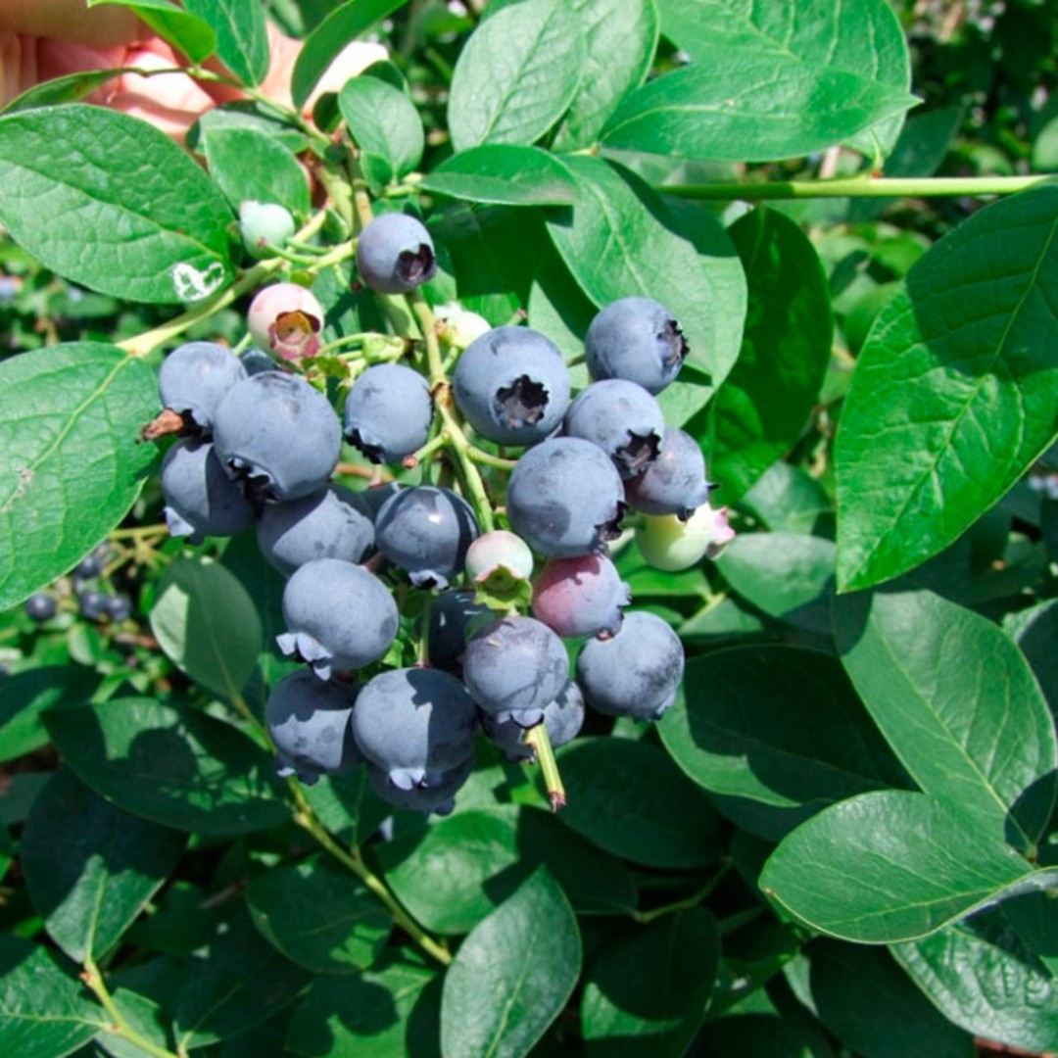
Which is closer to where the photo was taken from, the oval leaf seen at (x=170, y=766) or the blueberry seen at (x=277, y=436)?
The blueberry
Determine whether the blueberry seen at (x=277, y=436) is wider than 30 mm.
No
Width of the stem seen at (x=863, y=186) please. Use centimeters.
Around 0.3 cm
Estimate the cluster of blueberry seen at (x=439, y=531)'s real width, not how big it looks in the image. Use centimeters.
Around 7.0 cm
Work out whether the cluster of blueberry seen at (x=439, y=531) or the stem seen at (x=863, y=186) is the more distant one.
The stem
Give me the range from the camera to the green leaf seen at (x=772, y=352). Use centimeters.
Around 25.9 cm
